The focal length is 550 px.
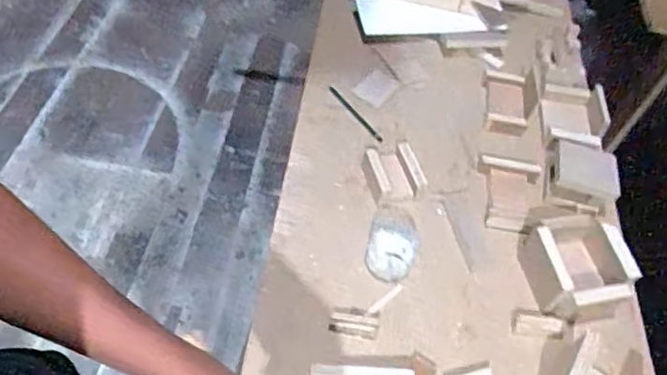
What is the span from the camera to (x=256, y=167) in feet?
5.673

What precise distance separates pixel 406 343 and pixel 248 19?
5.339 ft

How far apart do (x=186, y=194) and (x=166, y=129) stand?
0.253 metres

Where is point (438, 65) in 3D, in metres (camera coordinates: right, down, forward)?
(0.192, -0.223, 0.985)

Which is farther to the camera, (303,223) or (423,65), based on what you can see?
(423,65)

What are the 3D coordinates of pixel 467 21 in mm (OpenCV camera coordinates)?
(250, -311, 1007)

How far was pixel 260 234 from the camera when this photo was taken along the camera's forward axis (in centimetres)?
158.9

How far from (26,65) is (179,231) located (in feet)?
2.874

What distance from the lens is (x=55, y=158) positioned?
169.1 cm

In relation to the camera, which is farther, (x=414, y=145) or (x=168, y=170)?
(x=168, y=170)

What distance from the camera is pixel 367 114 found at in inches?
36.34

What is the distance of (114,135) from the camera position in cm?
179.4

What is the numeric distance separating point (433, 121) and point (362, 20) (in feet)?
0.846

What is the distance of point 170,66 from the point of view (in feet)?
6.948

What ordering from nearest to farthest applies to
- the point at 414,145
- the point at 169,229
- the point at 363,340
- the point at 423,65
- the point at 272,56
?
1. the point at 363,340
2. the point at 414,145
3. the point at 423,65
4. the point at 169,229
5. the point at 272,56

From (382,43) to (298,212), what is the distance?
389mm

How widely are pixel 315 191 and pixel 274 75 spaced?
1.149 m

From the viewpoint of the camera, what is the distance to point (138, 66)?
1887mm

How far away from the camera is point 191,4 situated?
84.16 inches

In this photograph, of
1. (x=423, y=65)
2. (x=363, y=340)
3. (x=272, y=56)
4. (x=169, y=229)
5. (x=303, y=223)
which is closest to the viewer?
(x=363, y=340)

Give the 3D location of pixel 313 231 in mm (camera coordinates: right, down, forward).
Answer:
(-28, 63, 790)

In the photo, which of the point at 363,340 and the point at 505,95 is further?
the point at 505,95

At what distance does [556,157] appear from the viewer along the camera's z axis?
85.2 centimetres
